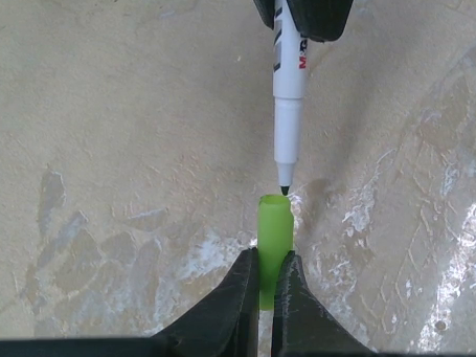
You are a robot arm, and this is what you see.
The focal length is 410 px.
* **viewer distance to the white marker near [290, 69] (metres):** 0.118
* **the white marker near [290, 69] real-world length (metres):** 0.053
